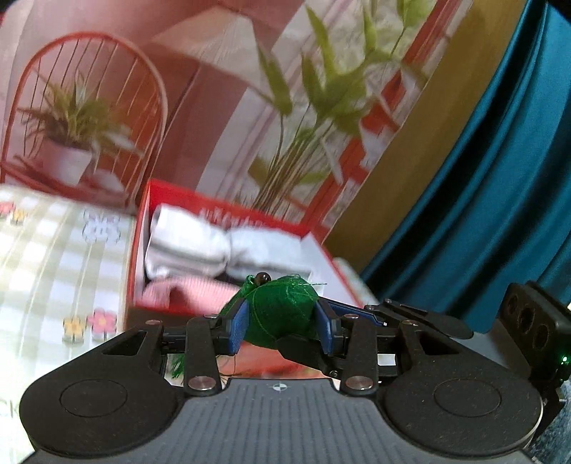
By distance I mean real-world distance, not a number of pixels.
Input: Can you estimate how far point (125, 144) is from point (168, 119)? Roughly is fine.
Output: 104 mm
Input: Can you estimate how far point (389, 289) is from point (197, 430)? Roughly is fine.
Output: 884 mm
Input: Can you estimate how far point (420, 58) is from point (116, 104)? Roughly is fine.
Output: 697 mm
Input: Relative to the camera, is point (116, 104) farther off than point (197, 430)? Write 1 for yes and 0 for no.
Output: 1
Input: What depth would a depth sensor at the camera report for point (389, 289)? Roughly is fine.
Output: 827 mm
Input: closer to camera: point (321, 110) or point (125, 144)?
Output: point (125, 144)
